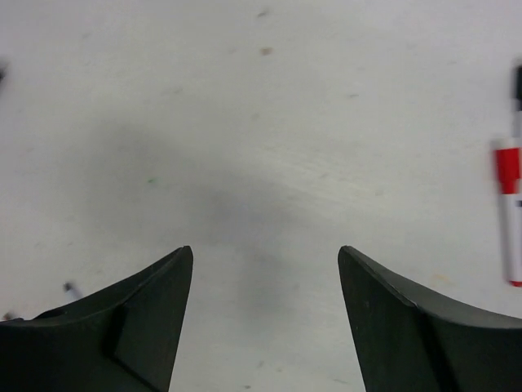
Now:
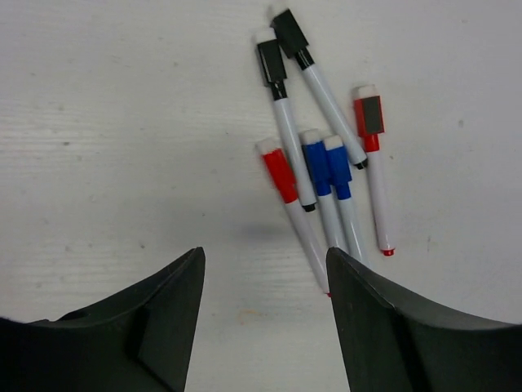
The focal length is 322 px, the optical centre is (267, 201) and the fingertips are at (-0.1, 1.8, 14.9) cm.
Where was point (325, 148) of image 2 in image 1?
out of view
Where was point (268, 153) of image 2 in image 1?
[506, 149]
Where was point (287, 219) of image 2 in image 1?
[497, 208]
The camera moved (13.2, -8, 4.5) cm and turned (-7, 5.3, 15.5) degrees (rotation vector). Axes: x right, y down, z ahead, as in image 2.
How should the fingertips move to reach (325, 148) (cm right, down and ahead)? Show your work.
Match in image 1: out of view, so can't triangulate
Depth by eye: about 19.9 cm
Right of the camera = (x - centre x) * depth / focal length = (325 - 267) * 19.9 / 322 = 3.6 cm
Down from the camera = (y - centre y) * depth / focal length = (148 - 201) * 19.9 / 322 = -3.3 cm
Offset = (right, down, depth) - fingertips = (3.6, -3.3, 19.9) - (-0.1, 1.8, 14.9) = (3.7, -5.1, 5.0) cm
Between the fingers? no
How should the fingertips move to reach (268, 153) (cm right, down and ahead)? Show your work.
Match in image 1: (506, 149)
Lens distortion: small
Corrected for the turn = (506, 149) rotated by (7, -5.3, -15.5) degrees = (444, 55)
Parallax in x = 444 - 268 = 176 px
Pixels from centre = 444 - 267 = 177 px
Depth = (focal length * move right - pixels from centre * move ahead) / parallax = (322 * 13.2 - 177 * 4.5) / 176 = (4250.4 - 796.5) / 176 = 3453.9 / 176 = 19.6 cm
Right of the camera = (x - centre x) * depth / focal length = (268 - 267) * 19.6 / 322 = 0.1 cm
Down from the camera = (y - centre y) * depth / focal length = (153 - 201) * 19.6 / 322 = -2.9 cm
Offset = (right, down, depth) - fingertips = (0.1, -2.9, 19.6) - (-0.1, 1.8, 14.9) = (0.2, -4.7, 4.7) cm
Between the fingers? no
